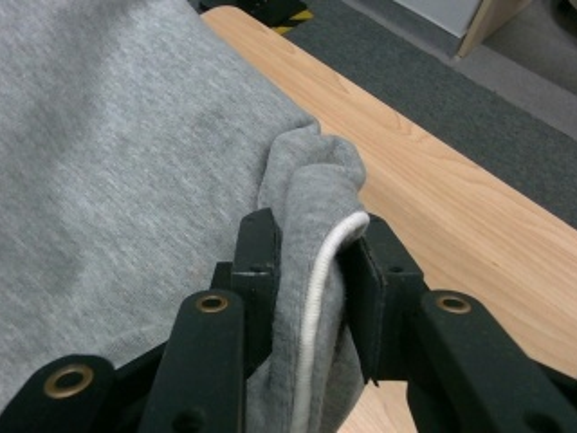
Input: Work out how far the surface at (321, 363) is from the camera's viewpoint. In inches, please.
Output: Approximately 3 inches.
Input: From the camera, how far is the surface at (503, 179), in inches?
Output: Approximately 45 inches.
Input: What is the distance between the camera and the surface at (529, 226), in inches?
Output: Approximately 14 inches.
